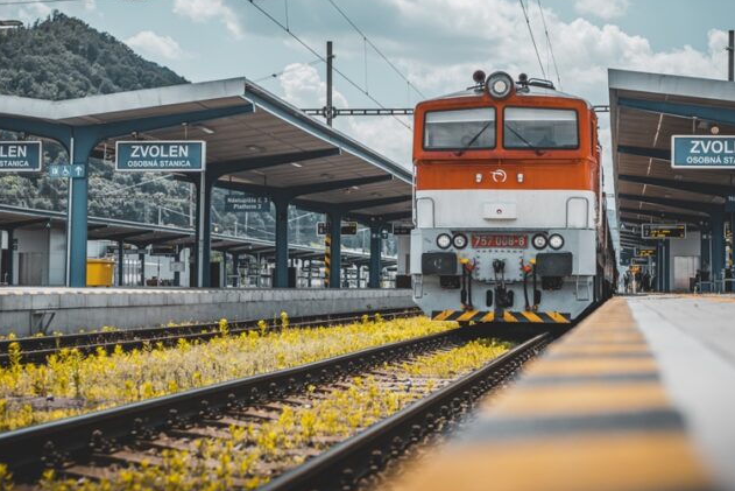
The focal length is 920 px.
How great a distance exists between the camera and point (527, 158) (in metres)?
13.6

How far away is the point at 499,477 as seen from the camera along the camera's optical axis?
0.91 m

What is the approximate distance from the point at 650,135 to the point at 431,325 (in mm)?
13113

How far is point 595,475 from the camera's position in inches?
35.5

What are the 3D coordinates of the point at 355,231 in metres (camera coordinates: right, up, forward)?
(-0.61, 0.73, 47.94)

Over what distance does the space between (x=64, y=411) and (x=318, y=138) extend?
1975 cm

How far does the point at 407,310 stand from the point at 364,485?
25.9 meters

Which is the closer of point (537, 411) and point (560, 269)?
point (537, 411)

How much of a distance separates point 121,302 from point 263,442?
13.1 metres

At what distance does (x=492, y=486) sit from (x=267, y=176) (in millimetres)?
34417

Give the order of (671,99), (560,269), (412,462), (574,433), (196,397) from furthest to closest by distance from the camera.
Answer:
(671,99) > (560,269) > (196,397) > (412,462) > (574,433)

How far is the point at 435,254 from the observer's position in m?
13.5

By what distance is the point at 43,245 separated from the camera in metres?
42.6

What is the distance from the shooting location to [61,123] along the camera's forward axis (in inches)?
996

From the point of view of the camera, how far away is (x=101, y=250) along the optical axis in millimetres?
51122

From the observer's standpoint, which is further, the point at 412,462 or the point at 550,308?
the point at 550,308

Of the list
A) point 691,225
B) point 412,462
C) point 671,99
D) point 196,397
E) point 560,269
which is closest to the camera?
point 412,462

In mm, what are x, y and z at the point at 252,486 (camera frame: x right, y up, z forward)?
(-608, -1271, 4885)

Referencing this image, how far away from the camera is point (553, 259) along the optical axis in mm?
13209

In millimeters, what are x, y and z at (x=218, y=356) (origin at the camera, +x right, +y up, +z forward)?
(-2001, -1484, 12388)

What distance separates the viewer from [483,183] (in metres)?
13.6

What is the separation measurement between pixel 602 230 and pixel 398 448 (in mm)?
11624

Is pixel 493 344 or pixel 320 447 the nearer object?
pixel 320 447
